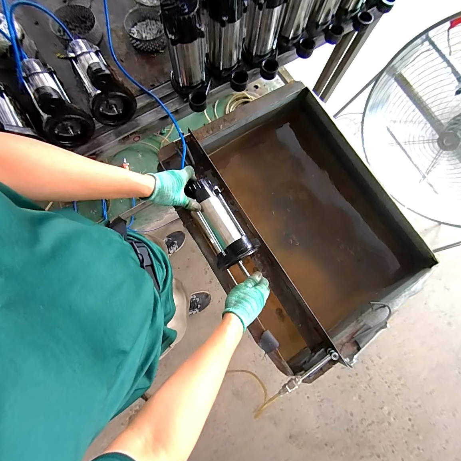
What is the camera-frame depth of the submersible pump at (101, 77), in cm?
64.6
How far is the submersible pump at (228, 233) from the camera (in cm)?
56.8
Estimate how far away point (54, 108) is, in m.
0.586
